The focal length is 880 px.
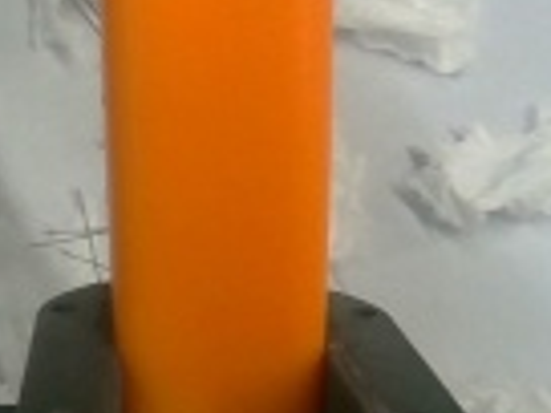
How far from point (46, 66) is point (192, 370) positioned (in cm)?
17.6

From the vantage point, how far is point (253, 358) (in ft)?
0.287

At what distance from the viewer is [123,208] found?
3.41 inches

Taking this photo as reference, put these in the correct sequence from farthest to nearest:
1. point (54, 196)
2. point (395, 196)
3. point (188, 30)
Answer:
1. point (395, 196)
2. point (54, 196)
3. point (188, 30)

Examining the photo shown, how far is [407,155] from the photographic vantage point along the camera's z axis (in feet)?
0.841

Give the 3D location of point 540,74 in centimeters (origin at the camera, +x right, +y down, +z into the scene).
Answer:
(7.7, -3.8, 28.3)

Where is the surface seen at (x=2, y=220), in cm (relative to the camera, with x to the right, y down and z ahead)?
(-6.8, 0.3, 21.4)

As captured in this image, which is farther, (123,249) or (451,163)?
(451,163)

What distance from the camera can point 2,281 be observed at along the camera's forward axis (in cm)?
20.3

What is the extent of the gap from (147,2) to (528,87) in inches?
8.46

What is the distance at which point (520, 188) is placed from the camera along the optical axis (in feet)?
0.832

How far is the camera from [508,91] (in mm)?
277

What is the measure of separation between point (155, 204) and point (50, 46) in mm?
177

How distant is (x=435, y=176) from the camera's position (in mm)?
249

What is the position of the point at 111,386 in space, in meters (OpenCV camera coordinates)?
(-0.016, 0.017, 0.082)

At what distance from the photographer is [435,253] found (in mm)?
241

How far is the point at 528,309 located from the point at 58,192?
0.125 meters

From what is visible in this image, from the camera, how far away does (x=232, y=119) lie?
0.085m

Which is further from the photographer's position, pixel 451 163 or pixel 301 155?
pixel 451 163

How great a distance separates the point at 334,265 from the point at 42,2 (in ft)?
0.374

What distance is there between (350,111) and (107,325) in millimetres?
174

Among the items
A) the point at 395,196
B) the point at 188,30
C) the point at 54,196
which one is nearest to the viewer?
the point at 188,30
